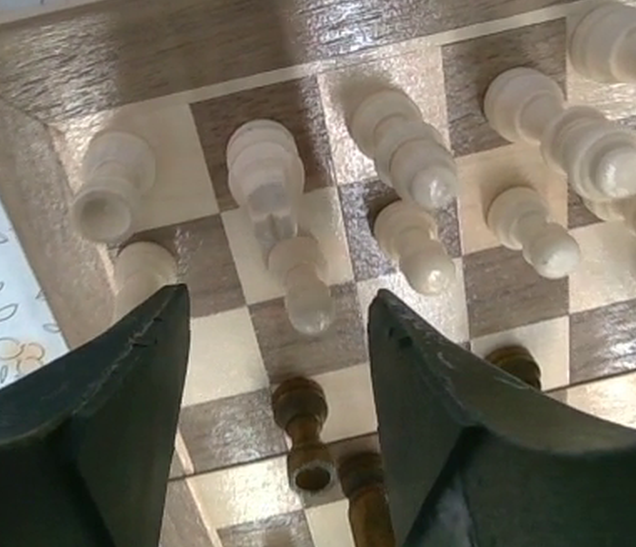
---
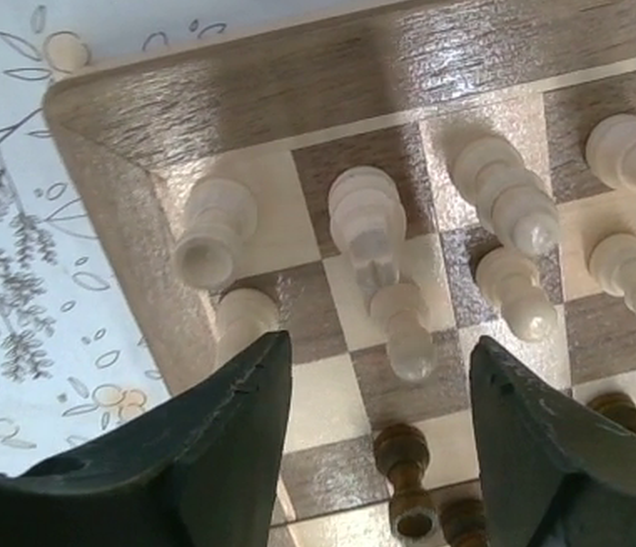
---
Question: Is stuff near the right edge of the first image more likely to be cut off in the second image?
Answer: yes

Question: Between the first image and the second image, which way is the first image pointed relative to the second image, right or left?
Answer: right

